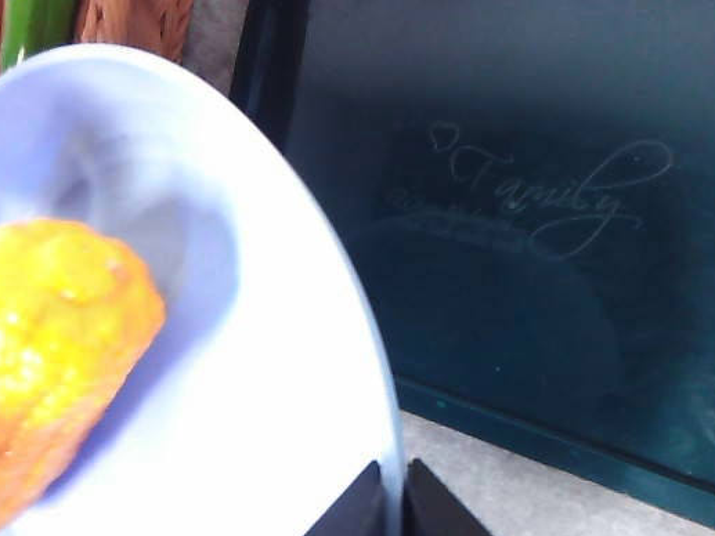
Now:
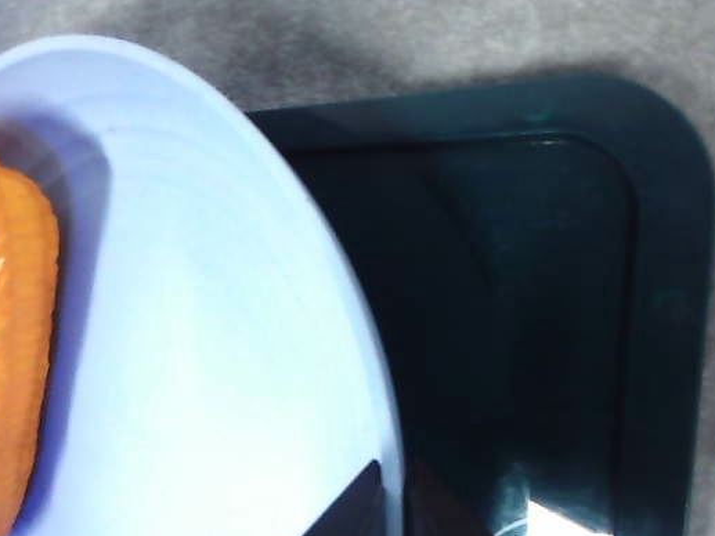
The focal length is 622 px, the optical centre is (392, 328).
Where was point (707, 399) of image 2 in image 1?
out of view
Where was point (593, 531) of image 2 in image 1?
out of view
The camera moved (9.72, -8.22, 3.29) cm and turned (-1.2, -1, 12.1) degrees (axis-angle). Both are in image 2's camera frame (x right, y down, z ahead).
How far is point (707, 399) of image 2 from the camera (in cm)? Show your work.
Match in image 1: out of view, so can't triangulate
Estimated depth ~ 11.4 cm
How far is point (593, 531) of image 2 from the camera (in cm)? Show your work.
Match in image 1: out of view, so can't triangulate
Estimated depth ~ 12.4 cm
